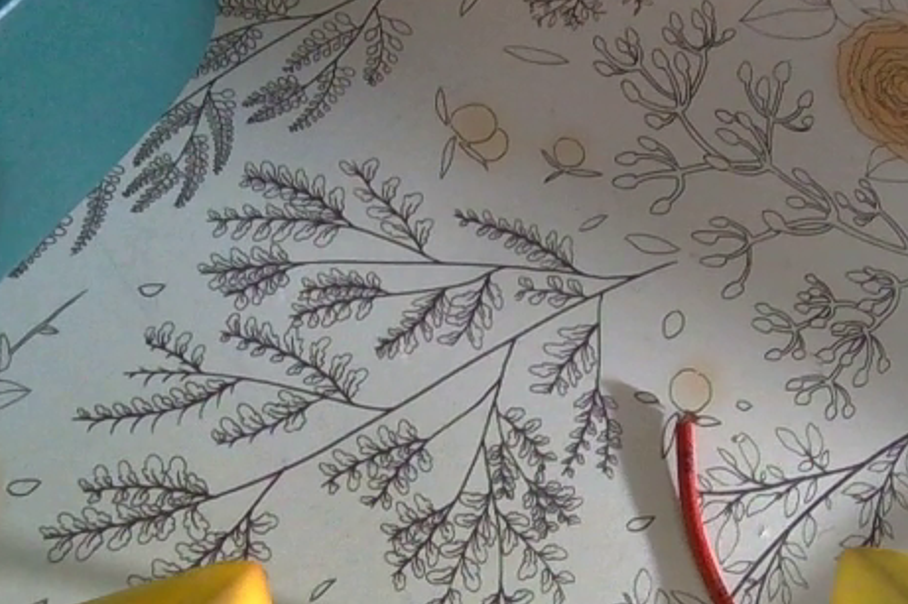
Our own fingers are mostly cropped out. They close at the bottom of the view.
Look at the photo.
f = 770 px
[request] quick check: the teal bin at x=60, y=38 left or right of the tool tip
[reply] left
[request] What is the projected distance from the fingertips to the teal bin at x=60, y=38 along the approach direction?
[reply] 2.4 cm
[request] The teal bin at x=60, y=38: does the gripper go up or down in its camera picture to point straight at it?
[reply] up
